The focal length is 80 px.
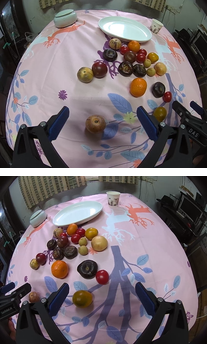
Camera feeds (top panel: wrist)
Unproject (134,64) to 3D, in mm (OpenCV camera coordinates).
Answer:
(98, -62, 247)

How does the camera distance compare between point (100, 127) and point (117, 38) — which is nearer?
point (100, 127)

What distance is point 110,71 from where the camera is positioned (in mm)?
231

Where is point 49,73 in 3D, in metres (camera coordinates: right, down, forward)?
(-0.166, -0.032, 0.217)

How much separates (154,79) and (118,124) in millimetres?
174

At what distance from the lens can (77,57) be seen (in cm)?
24.5

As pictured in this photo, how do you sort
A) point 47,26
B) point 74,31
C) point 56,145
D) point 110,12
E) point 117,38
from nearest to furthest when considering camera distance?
1. point 56,145
2. point 117,38
3. point 74,31
4. point 47,26
5. point 110,12

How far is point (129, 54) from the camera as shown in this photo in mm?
217

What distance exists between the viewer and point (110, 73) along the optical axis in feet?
0.750

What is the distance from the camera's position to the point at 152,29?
1.078 ft

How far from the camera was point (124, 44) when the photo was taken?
0.919 feet

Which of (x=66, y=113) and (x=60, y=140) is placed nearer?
(x=66, y=113)

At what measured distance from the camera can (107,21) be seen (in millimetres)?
336

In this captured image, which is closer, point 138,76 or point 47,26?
point 138,76

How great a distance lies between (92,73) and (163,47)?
0.367 m

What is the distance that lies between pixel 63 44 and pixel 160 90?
36.9 centimetres

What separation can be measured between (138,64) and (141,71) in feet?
0.073

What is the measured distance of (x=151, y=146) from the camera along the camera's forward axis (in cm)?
14.2

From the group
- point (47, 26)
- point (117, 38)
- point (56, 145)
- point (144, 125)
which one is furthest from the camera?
point (47, 26)

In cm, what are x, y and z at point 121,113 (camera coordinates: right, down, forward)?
(4.2, 6.9, 18.6)

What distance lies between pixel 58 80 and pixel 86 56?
0.112m

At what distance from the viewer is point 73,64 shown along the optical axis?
234mm

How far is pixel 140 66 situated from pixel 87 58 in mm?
163
